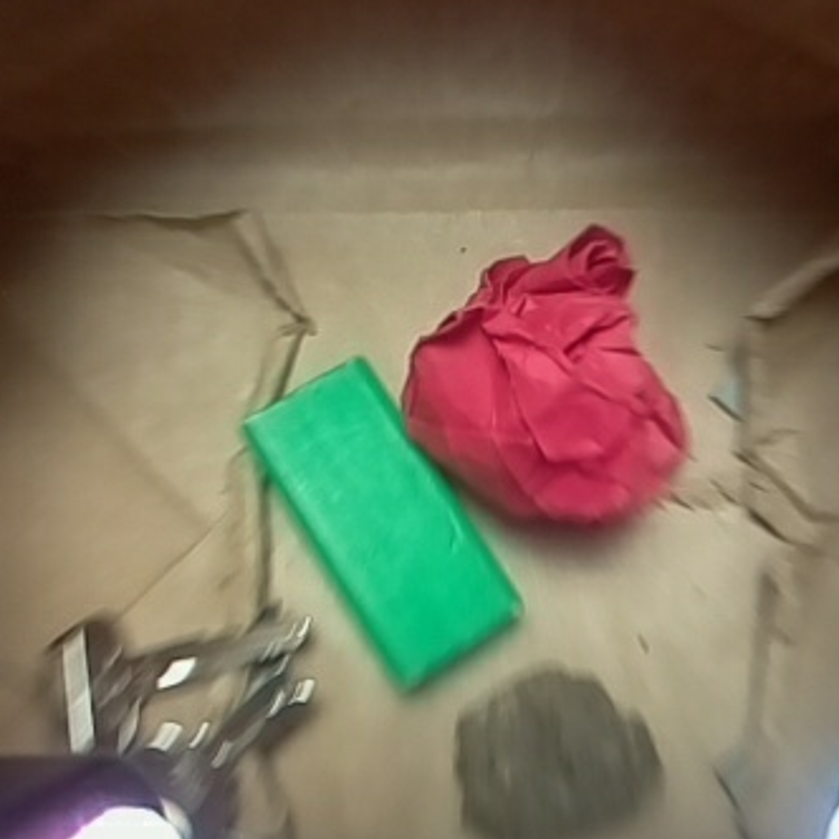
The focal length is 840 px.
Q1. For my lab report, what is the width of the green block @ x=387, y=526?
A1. around 0.028m

